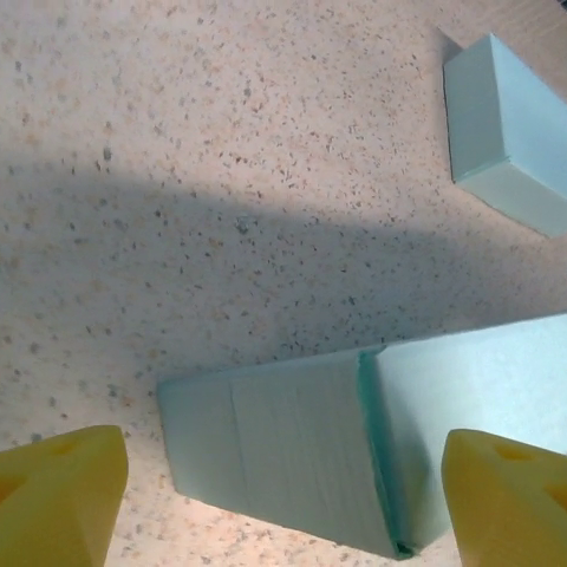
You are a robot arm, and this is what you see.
Depth aside, aligning with the pale-blue paper box blank near (x=520, y=147) needs a move of 16.1 cm right and 1.3 cm up.
Along the gripper's pointing direction, the pale-blue paper box blank near (x=520, y=147) lies ahead of the fingertips by 25.8 cm.
